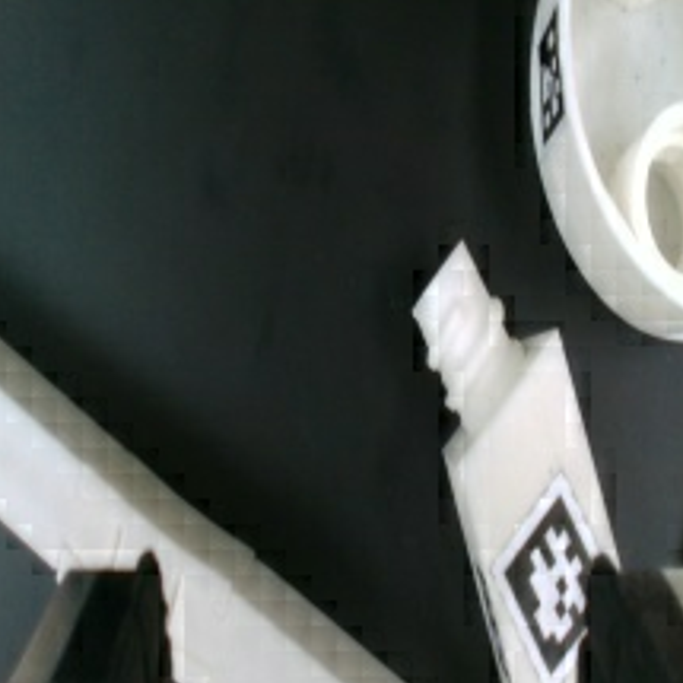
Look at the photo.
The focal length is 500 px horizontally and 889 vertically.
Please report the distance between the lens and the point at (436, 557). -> Around 17.6cm
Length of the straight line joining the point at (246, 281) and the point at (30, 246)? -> Around 8.3cm
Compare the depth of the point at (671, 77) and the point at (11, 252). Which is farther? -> The point at (11, 252)
